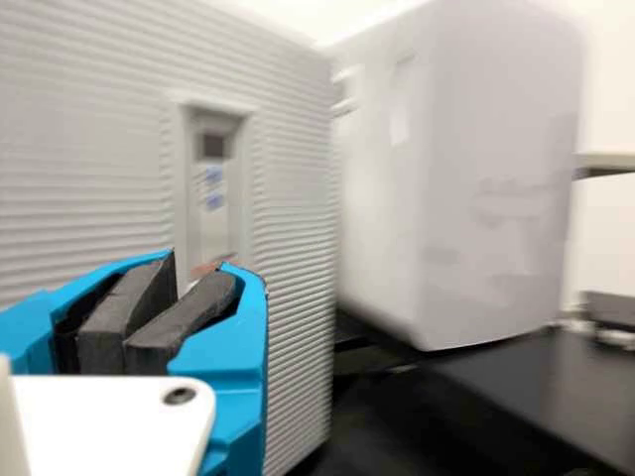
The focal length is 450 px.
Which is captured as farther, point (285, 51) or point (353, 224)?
point (353, 224)

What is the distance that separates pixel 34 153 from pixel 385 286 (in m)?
0.324

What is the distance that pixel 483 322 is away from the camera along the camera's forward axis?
18.63 inches

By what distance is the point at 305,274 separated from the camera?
43.8 centimetres

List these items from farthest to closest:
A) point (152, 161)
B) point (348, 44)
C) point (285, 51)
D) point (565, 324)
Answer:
point (565, 324), point (348, 44), point (285, 51), point (152, 161)

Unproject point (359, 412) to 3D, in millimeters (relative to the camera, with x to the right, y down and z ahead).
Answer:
(61, 239, 604)

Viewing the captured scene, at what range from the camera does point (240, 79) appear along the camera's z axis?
34.2 cm

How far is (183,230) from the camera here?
315mm

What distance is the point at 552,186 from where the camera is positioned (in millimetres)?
503

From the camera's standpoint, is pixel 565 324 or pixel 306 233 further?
pixel 565 324

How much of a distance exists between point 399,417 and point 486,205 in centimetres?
32.4

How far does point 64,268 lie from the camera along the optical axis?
0.840ft

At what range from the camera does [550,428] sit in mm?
328

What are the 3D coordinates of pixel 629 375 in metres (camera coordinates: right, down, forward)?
(0.305, 0.136, 0.432)

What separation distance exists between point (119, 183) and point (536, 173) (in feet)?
1.360

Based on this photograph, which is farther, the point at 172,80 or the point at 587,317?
the point at 587,317

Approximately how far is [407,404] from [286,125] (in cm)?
45.5

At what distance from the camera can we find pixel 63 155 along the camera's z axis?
0.249m

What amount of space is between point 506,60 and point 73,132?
0.381 meters

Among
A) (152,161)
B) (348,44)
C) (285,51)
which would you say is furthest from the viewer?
(348,44)

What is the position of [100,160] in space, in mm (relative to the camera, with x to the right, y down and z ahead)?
(-126, -44, 265)

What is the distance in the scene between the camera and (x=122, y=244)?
0.281 m

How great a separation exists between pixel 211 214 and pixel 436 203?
205 millimetres
